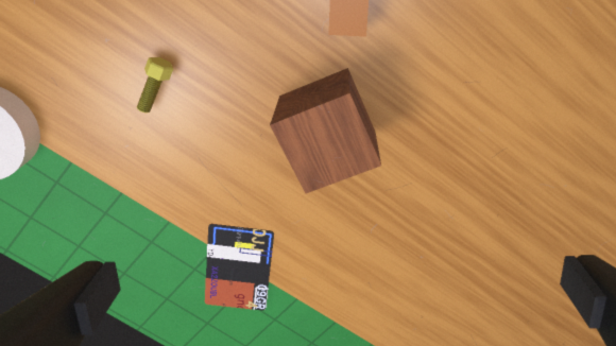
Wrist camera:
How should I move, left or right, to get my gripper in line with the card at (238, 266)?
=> left
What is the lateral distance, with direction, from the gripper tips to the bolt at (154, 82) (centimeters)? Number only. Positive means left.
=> 12.7
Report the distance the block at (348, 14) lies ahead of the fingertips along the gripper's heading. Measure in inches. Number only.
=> 8.2
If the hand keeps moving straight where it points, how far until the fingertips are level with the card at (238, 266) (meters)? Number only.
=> 0.242
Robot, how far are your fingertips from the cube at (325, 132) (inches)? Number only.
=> 7.3
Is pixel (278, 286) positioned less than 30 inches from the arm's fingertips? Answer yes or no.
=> yes
